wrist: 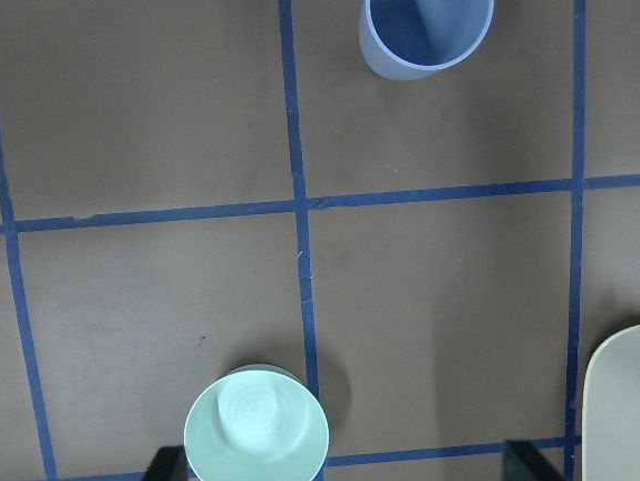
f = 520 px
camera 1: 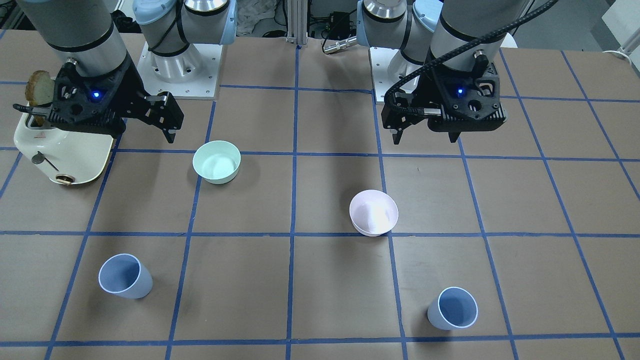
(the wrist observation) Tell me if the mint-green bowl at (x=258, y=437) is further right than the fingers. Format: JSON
{"answer": false}

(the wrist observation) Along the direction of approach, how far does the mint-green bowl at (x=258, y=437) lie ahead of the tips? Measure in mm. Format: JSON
{"answer_mm": 298}

